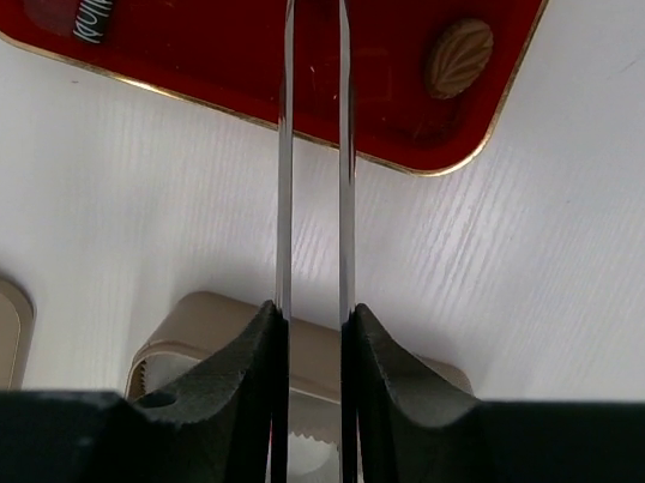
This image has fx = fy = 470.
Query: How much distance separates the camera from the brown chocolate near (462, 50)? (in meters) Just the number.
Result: 0.198
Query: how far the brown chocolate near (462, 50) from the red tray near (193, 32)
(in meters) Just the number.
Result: 0.121
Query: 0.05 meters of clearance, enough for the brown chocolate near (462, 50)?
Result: Yep
